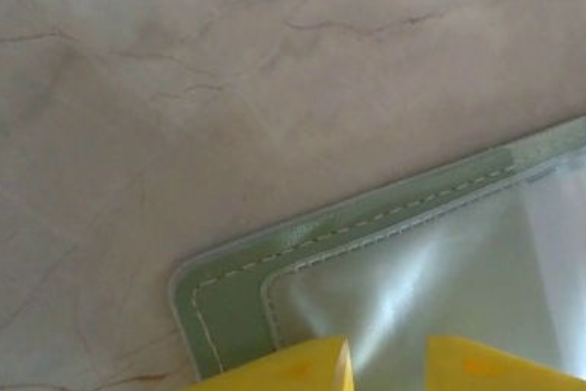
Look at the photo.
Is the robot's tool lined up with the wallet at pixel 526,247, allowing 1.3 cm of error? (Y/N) N
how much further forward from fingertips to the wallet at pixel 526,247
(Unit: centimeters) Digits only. 2.1
